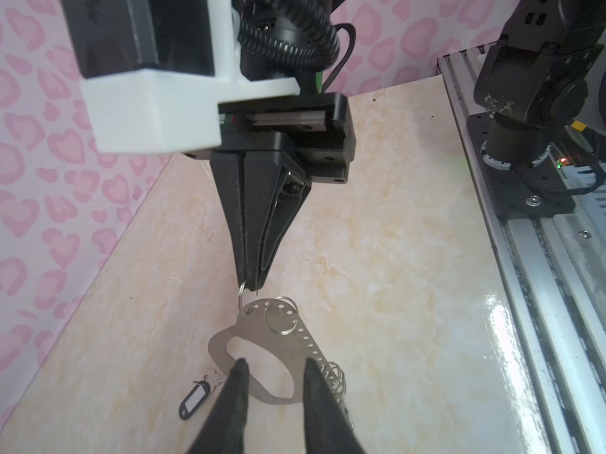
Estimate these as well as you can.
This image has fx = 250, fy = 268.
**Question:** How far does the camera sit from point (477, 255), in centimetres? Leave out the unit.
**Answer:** 33.7

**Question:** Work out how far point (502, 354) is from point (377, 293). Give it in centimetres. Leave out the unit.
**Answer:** 12.5

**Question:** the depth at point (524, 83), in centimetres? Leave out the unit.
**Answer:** 28.5

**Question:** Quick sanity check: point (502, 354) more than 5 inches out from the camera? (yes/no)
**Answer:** Yes.

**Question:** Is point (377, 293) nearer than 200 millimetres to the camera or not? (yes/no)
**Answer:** No.

